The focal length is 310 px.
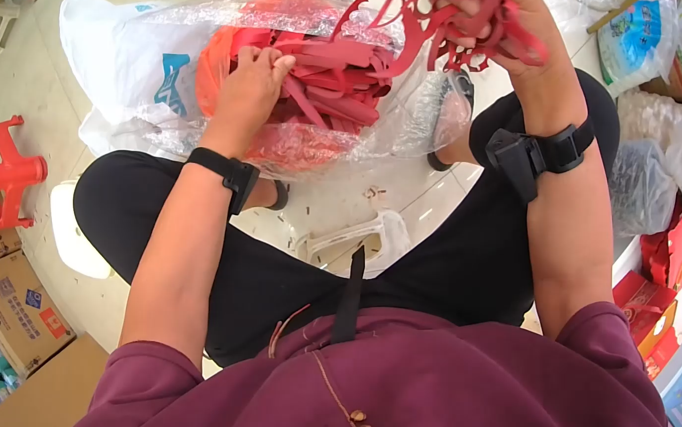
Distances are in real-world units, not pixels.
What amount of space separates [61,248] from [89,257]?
126 millimetres

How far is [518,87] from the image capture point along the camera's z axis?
0.22 m

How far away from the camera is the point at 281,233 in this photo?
2.609ft

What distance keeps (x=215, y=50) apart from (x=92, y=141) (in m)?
0.26

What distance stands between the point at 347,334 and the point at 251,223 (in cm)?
55.5

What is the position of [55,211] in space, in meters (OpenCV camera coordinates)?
(-0.702, 0.011, 0.509)

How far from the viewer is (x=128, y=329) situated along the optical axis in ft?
0.71

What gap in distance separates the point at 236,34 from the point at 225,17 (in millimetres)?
131

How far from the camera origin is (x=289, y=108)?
44.1 centimetres

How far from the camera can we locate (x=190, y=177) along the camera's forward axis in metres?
0.31

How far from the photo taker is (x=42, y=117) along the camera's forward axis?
2.279 ft

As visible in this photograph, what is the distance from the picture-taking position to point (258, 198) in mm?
664

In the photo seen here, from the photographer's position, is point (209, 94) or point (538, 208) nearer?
point (538, 208)

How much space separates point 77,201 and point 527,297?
583mm

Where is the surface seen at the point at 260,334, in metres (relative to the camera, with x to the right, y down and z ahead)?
(-0.107, 0.169, 0.387)

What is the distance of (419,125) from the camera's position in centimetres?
35.0

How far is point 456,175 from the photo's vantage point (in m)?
0.76

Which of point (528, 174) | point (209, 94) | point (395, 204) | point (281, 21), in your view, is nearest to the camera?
point (528, 174)

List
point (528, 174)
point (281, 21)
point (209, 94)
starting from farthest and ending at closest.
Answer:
point (209, 94), point (281, 21), point (528, 174)

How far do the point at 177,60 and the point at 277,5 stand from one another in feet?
1.06

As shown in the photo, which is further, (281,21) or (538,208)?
(281,21)

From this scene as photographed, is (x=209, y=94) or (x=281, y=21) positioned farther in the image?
(x=209, y=94)

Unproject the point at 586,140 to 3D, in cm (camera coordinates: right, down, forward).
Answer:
(21.6, -5.6, 19.5)
